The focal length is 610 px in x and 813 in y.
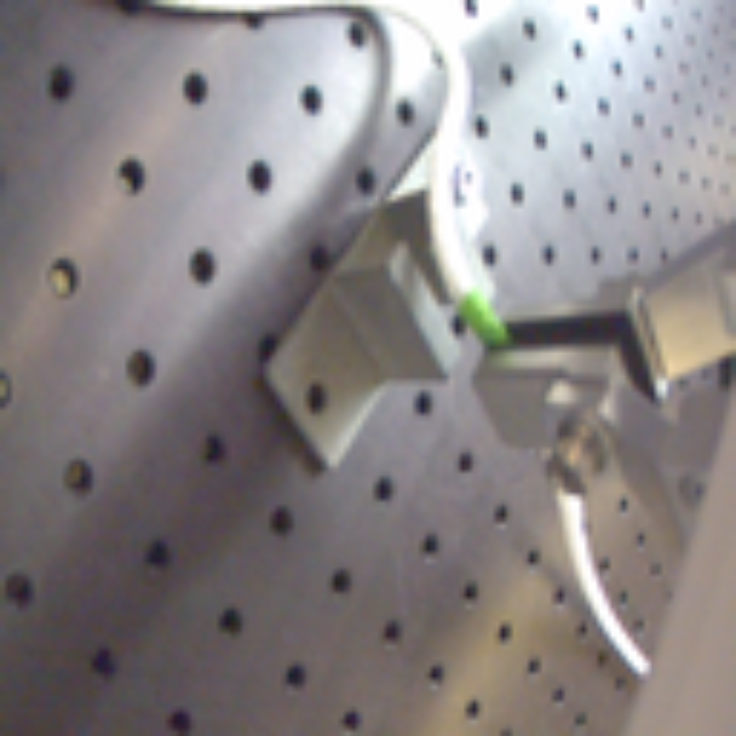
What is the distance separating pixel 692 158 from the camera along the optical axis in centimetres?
31.4

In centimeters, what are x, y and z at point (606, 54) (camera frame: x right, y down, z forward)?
(11.0, -11.3, 25.6)

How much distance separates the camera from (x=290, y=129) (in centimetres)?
15.8

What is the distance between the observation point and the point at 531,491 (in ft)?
0.723

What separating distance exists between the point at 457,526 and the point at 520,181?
0.097 metres

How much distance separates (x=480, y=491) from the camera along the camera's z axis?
203mm

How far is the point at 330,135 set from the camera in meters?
0.166

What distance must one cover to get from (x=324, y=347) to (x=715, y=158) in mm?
311

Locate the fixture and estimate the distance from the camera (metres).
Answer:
[359, 353], 0.168 metres

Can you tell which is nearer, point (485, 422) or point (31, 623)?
point (31, 623)

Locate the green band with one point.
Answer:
(480, 319)

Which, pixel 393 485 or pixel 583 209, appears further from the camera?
pixel 583 209

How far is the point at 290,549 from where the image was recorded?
15.9cm

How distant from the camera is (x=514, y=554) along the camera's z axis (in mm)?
215

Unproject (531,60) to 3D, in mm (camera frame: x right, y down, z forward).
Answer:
(62, -92, 221)

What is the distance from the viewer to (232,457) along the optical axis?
0.149m

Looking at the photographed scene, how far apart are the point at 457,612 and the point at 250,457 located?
0.287ft

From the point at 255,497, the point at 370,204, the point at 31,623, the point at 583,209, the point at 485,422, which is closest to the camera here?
the point at 31,623
